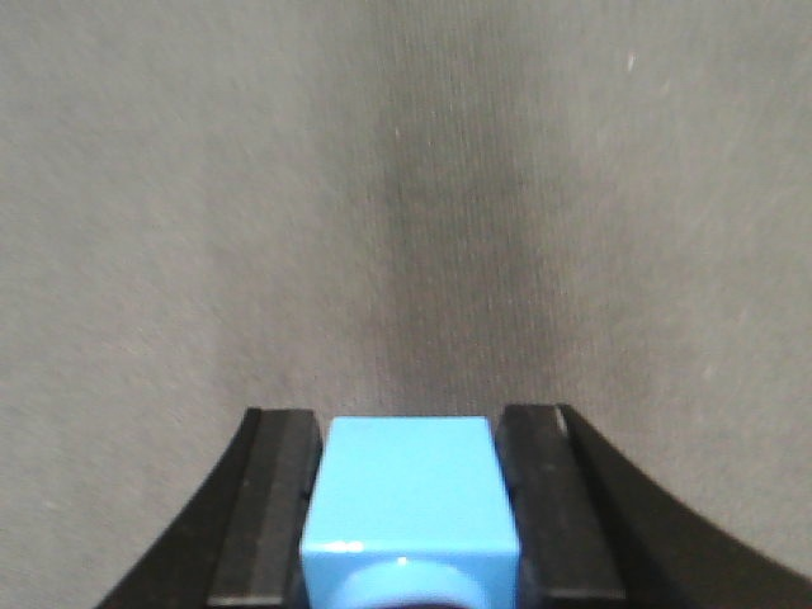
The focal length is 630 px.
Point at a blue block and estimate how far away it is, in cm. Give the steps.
Location: (410, 523)
Opposite edges: (308, 513), (511, 513)
Size in pixels = 511 − 308 = 203 px
Physical size ≈ 2.7 cm
Distance from the camera = focal length × physical size / size in pixels = 630 × 2.7 / 203 = 8.4 cm
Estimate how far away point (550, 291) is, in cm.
23.3
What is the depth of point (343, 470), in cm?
9.2
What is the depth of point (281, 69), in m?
0.247
